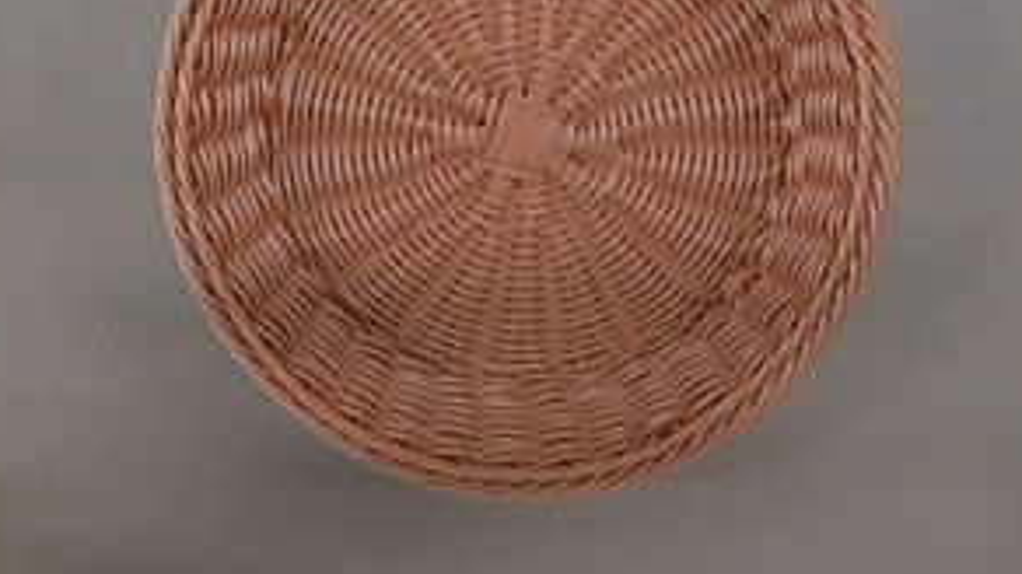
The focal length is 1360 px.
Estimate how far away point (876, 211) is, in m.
0.538
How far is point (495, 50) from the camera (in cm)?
57.0
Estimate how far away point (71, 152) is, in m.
0.595
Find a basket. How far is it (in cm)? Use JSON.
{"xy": [530, 110], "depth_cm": 57.6}
